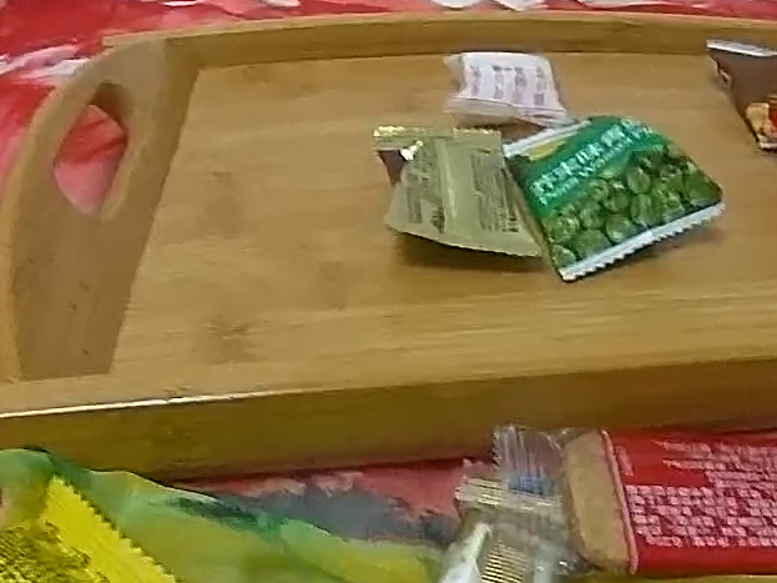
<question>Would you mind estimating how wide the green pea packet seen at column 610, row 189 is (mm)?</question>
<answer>~45 mm.</answer>
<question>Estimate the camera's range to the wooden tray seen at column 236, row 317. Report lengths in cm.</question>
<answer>~22.4 cm.</answer>
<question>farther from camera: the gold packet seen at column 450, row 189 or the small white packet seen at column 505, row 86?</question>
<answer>The small white packet.</answer>
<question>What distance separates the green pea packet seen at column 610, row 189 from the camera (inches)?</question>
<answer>~9.5 in.</answer>
